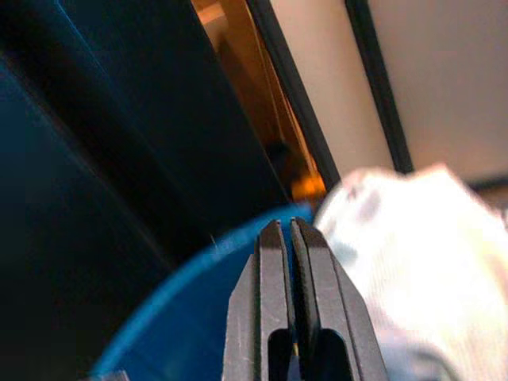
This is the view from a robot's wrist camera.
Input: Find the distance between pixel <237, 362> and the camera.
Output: 62 mm
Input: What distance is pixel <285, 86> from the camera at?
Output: 593 mm
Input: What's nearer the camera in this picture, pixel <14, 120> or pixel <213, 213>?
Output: Pixel <14, 120>
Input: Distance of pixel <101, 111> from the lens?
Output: 260 mm
